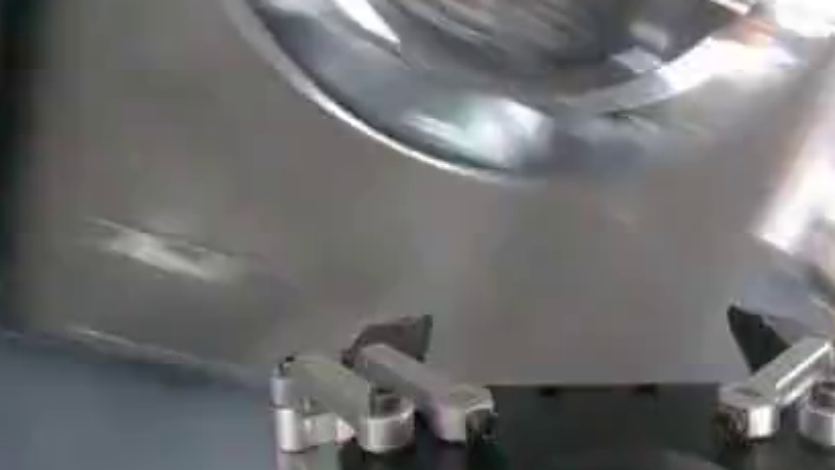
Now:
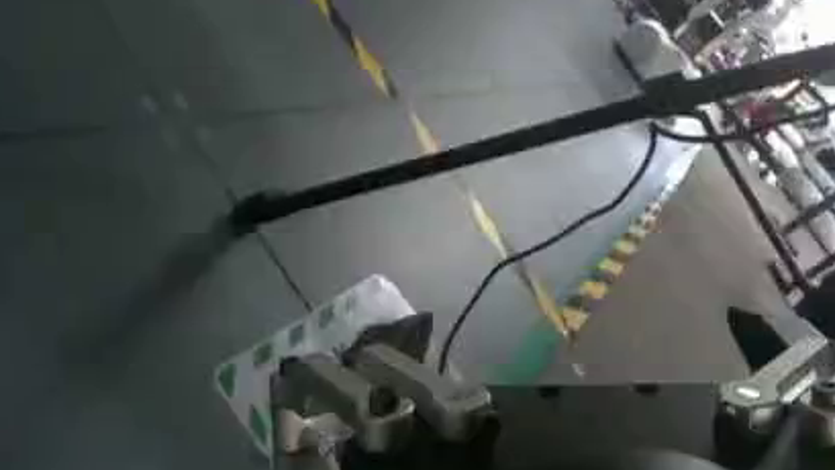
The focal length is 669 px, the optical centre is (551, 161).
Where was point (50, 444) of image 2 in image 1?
out of view
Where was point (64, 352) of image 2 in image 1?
out of view
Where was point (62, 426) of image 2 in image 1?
out of view
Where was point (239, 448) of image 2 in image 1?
out of view
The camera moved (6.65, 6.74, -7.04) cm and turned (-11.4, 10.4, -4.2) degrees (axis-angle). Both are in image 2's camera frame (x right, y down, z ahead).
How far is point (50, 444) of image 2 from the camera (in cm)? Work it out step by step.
In image 1: out of view, so can't triangulate
Depth by eye ≈ 43.2 cm
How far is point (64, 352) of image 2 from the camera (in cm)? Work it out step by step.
In image 1: out of view, so can't triangulate
Depth by eye ≈ 47.3 cm
